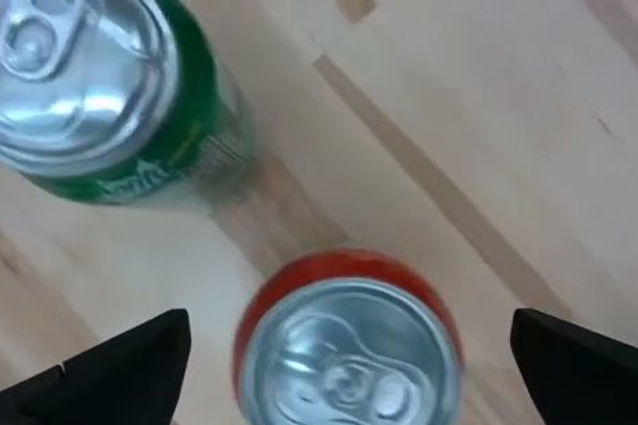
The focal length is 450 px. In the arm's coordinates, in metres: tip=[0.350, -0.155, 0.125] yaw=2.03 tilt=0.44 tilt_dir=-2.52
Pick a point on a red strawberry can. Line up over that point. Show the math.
Red strawberry can: at (348, 363)
Spot straight below the gripper: (352, 330)
Gap right in the image ≈ -0.001 m
Gap up in the image ≈ -0.007 m
Image right, in the arm's axes = (cos(yaw), sin(yaw)) = (cos(2.03), sin(2.03)) = (-0.443, 0.896)
Image up, in the arm's axes = (-sin(yaw), cos(yaw)) = (-0.896, -0.443)
Move = gap right × image right + gap up × image up = -0.001 × (-0.443, 0.896) + (-0.007) × (-0.896, -0.443) = (0.007, 0.002) m
Goal = tip + move = (0.350, -0.155) + (0.007, 0.002) = (0.357, -0.153) m
Distance to move = √(0.007² + 0.002²) = 0.007 m
Lined up to begin with (within 0.02 m)? 0.007 < 0.02, so yes
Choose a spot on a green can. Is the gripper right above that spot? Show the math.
Green can: at (88, 102)
Spot straight below the gripper: (352, 330)
Gap right in the image ≈ -0.058 m
Gap up in the image ≈ 0.052 m
Image right, in the arm's axes = (cos(yaw), sin(yaw)) = (cos(2.03), sin(2.03)) = (-0.443, 0.896)
Image up, in the arm's axes = (-sin(yaw), cos(yaw)) = (-0.896, -0.443)
Move = gap right × image right + gap up × image up = -0.058 × (-0.443, 0.896) + 0.052 × (-0.896, -0.443) = (-0.021, -0.075) m
Goal = tip + move = (0.350, -0.155) + (-0.021, -0.075) = (0.329, -0.230) m
Distance to move = √((-0.021)² + (-0.075)²) = 0.078 m
Lined up (within 0.02 m)? 0.078 ≥ 0.02, so no
